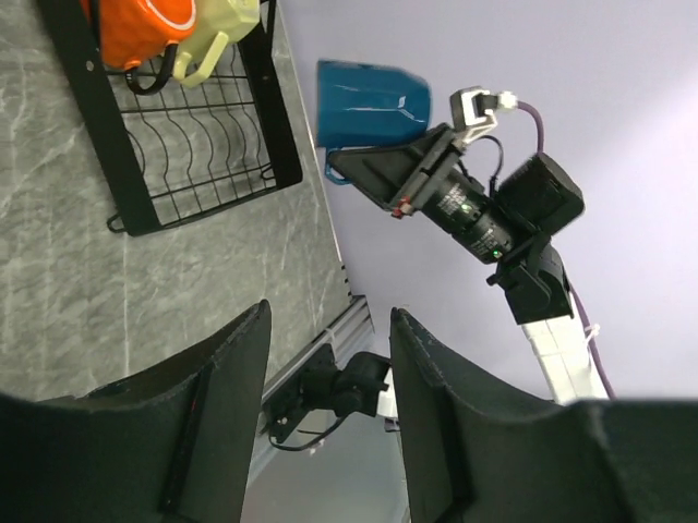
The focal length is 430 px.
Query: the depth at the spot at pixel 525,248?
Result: 431 millimetres or so.
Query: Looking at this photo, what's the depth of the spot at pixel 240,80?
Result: About 609 millimetres from the camera.
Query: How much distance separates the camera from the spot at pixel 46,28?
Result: 394 millimetres.
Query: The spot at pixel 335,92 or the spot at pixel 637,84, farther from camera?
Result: It's the spot at pixel 637,84.
